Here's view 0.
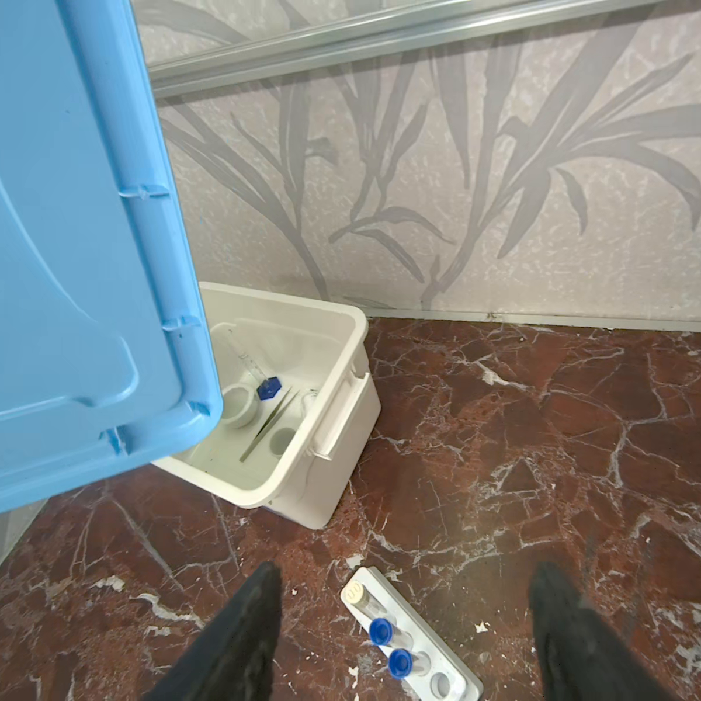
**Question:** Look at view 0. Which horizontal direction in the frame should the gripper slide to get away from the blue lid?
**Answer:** right

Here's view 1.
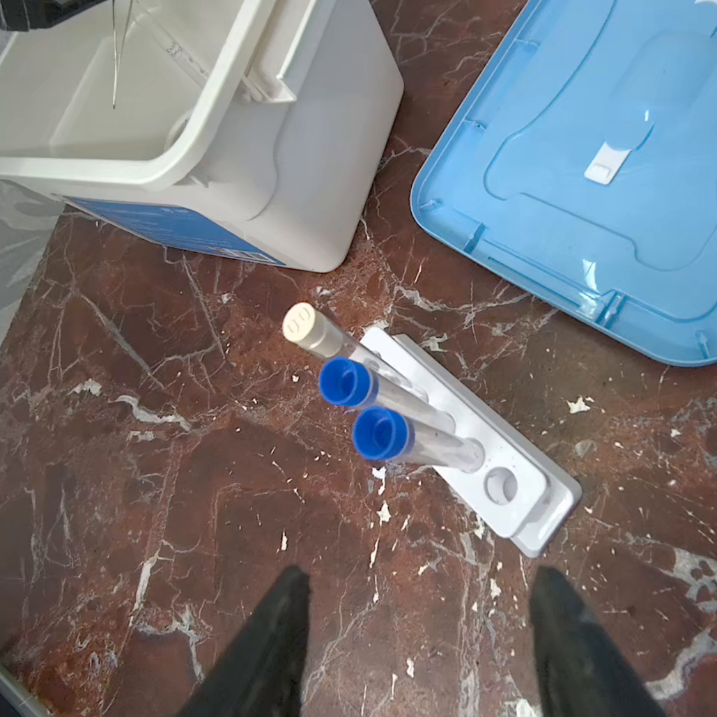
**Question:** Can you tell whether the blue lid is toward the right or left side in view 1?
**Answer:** right

